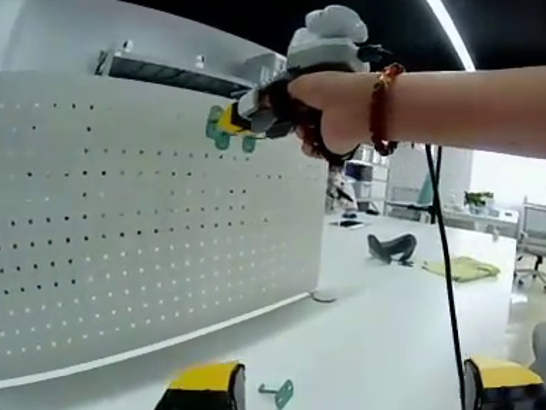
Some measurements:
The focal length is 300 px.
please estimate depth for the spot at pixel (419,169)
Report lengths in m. 4.573
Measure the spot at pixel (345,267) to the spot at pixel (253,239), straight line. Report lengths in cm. 43.1
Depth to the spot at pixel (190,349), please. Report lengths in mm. 412
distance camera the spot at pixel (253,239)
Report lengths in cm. 52.1
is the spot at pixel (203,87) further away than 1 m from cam Yep
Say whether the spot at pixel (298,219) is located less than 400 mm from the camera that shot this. Nope
